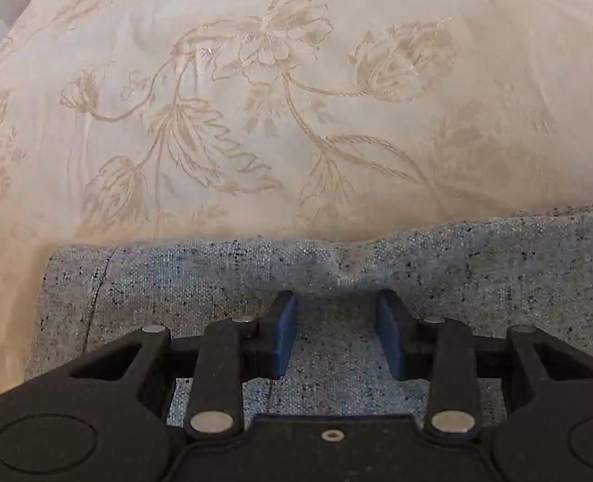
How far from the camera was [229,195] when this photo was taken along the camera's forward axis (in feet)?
0.555

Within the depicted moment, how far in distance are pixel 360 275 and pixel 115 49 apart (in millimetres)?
235

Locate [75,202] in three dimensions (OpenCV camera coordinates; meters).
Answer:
(-0.116, -0.018, 0.192)

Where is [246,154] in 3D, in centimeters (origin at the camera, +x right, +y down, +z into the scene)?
(-2.2, -3.7, 17.5)

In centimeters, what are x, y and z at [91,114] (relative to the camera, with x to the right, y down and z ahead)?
(-12.6, -7.4, 21.9)

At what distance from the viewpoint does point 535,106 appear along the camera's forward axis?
15.3 cm

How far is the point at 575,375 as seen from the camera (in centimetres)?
7.0

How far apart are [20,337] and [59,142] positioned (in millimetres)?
118

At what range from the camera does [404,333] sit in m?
0.103

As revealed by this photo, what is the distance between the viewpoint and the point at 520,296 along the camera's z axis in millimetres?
122

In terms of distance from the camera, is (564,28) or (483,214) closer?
(483,214)

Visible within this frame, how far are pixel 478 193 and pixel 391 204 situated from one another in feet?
0.110

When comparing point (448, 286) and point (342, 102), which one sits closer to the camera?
point (448, 286)

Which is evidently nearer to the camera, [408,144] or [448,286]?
[448,286]

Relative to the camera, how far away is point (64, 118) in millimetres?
226

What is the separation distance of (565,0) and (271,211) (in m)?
0.213

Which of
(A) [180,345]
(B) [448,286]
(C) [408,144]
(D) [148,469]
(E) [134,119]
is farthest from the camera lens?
(E) [134,119]

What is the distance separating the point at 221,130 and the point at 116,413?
146 millimetres

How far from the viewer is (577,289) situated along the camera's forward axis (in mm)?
115

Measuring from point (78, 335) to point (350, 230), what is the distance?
0.121 meters

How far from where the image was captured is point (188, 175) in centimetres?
17.8

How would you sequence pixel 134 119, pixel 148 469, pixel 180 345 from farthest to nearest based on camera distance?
pixel 134 119
pixel 180 345
pixel 148 469

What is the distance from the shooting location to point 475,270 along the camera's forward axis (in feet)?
0.414
